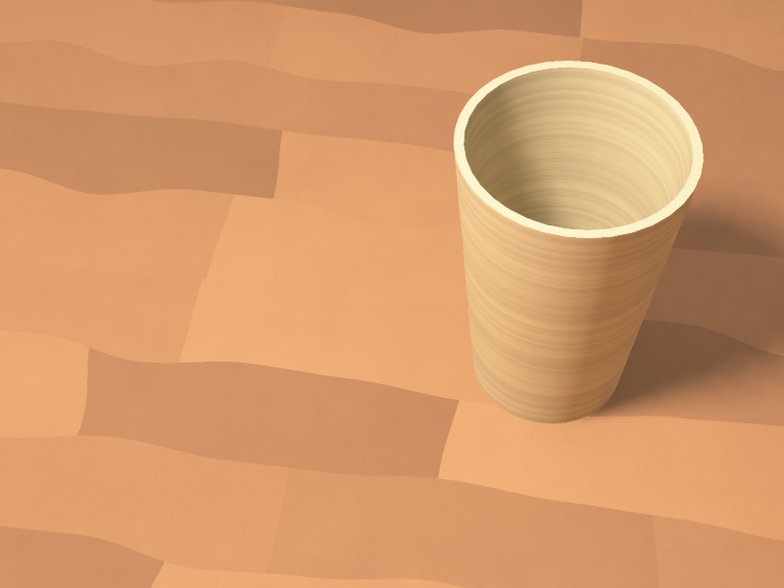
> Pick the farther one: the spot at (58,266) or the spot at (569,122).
The spot at (58,266) sits farther back.
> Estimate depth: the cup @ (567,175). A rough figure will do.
Depth: 20 inches.
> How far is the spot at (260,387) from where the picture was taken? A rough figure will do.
The camera is 21 inches from the spot at (260,387).
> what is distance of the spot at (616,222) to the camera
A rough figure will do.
Approximately 20 inches.
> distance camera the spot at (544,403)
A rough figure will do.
About 20 inches from the camera.
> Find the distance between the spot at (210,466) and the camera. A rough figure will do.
The camera is 20 inches from the spot at (210,466).
